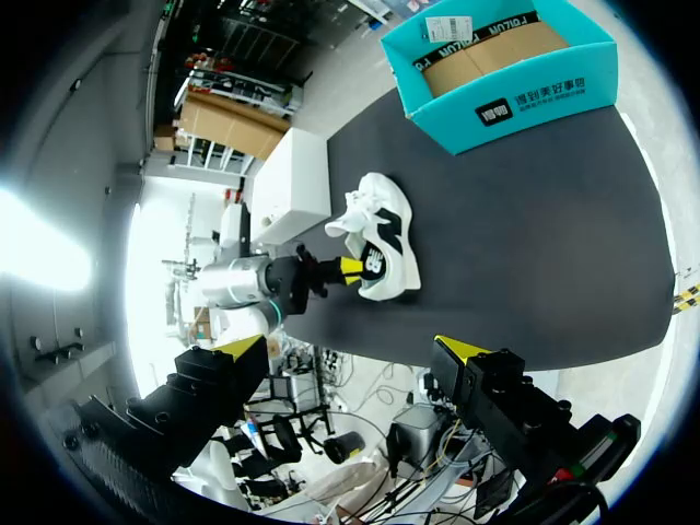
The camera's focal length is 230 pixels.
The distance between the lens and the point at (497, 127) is 291 mm.
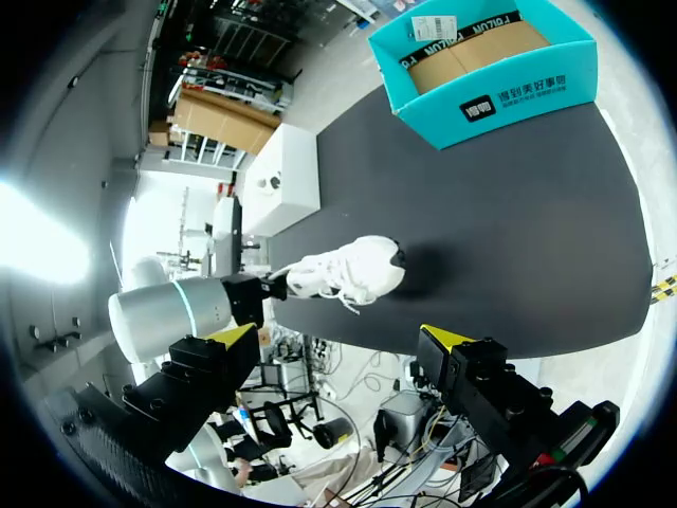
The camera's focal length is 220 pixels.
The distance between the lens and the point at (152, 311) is 201 mm.
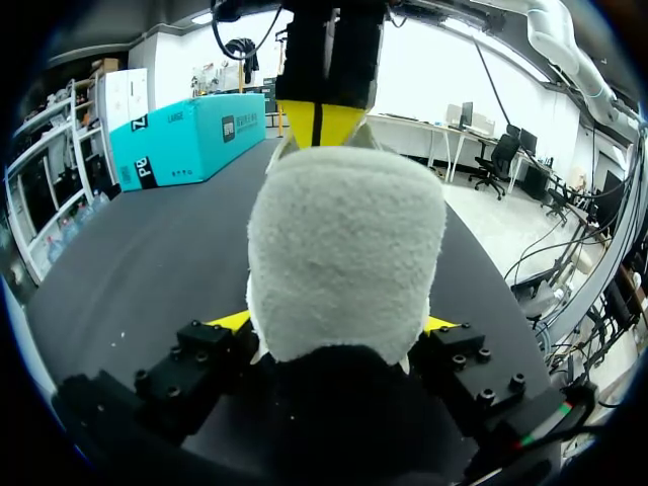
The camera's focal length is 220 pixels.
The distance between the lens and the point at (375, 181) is 50 mm.
